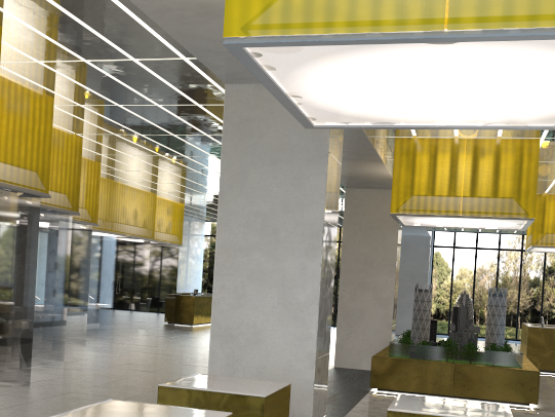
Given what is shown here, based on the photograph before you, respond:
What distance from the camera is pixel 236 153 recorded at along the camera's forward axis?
523 inches

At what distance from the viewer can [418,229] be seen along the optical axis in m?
43.2

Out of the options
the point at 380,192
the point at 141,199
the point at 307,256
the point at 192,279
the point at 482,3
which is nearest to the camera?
the point at 482,3

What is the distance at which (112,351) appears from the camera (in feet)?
85.1

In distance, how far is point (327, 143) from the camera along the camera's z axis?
13.0 meters

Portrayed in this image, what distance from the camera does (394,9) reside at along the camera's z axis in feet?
20.4

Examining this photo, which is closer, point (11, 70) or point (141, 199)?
point (11, 70)

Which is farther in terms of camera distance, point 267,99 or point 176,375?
point 176,375

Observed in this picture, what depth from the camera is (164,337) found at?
33.6 metres

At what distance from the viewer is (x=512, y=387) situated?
20.1 meters

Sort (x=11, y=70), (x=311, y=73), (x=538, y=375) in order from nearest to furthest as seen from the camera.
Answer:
1. (x=311, y=73)
2. (x=11, y=70)
3. (x=538, y=375)

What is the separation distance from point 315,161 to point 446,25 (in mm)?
6933

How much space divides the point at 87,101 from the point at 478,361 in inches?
415

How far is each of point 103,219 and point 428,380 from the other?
15.7 metres

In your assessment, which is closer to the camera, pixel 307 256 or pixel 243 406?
pixel 243 406

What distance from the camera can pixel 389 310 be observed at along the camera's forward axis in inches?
1034

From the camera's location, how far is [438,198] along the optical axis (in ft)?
67.1

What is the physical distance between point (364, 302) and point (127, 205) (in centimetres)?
1205

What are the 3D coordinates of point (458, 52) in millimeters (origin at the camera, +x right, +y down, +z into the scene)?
(1264, -1089, 6585)

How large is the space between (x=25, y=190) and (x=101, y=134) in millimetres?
5813

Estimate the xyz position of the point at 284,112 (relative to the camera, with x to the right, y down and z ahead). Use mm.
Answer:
(84, -1395, 13199)

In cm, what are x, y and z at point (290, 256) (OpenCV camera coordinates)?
(18, 71, 1298)

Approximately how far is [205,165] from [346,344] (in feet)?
22.8
